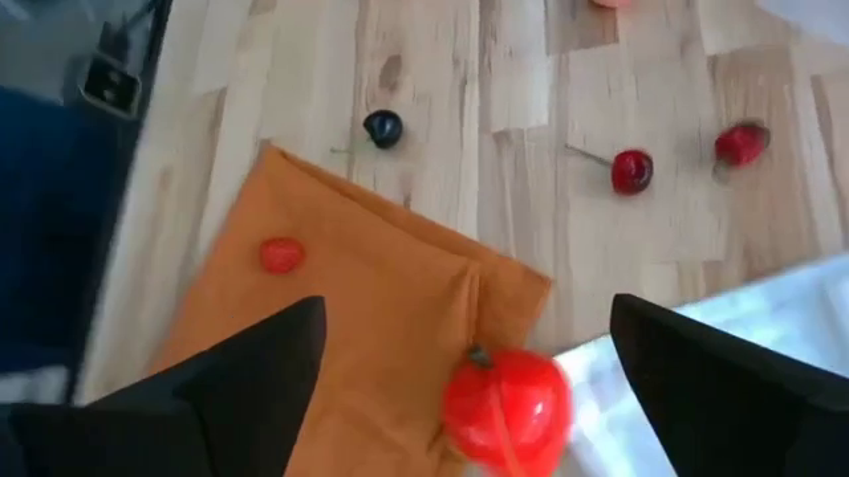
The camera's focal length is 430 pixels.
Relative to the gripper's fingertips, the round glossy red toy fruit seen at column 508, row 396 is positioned two centimetres to the right, seven centimetres down and five centimetres forward.
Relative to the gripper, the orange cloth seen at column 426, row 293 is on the left.
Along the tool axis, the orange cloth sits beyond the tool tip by thirteen centimetres.
